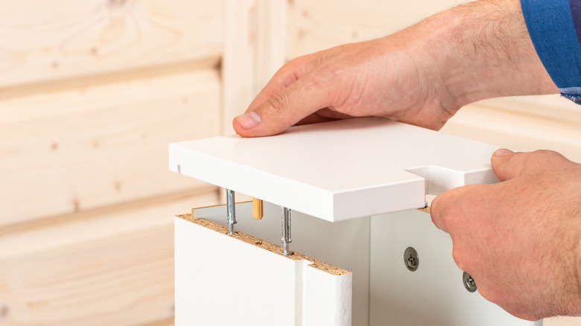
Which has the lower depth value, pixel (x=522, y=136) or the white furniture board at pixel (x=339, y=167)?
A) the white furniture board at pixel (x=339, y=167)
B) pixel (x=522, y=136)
A
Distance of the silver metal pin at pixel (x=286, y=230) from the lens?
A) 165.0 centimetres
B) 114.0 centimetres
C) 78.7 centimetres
C
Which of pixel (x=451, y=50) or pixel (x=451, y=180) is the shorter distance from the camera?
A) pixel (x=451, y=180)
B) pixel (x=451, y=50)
A
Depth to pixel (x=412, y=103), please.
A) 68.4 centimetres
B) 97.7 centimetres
B
